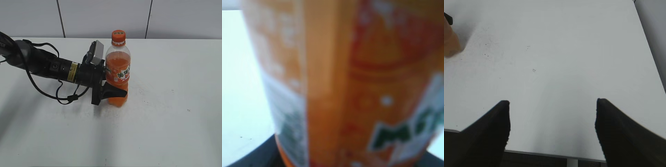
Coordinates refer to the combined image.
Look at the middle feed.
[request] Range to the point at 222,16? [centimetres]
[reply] 47
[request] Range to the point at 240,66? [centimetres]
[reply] 29
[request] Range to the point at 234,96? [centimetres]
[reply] 24
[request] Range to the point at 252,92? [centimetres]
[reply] 24
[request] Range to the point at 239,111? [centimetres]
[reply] 21
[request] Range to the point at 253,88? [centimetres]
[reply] 25
